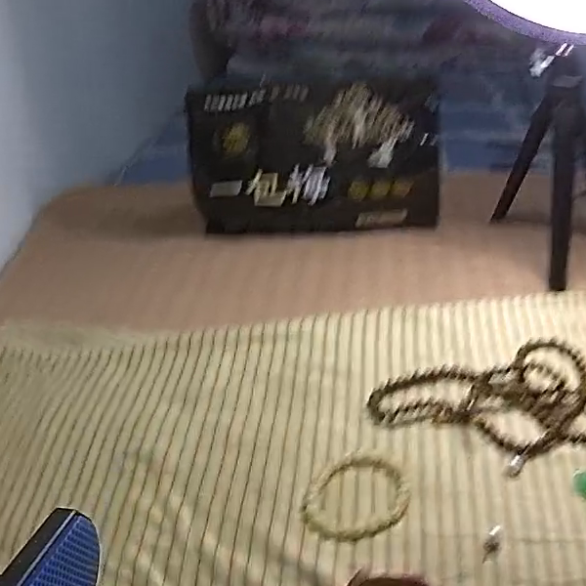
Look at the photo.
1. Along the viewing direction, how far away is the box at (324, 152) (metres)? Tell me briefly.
The box at (324, 152) sits 0.535 m from the camera.
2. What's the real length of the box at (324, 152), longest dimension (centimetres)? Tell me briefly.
The longest measurement of the box at (324, 152) is around 23.1 cm.
